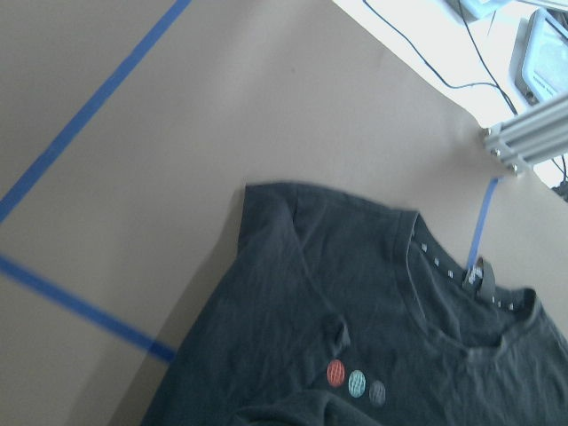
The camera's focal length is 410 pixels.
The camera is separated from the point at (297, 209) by 0.38 meters.
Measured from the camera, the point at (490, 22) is 0.79 meters away.
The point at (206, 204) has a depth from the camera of 0.34 meters.
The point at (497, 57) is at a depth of 0.77 meters.
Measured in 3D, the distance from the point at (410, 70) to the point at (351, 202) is 0.21 meters.
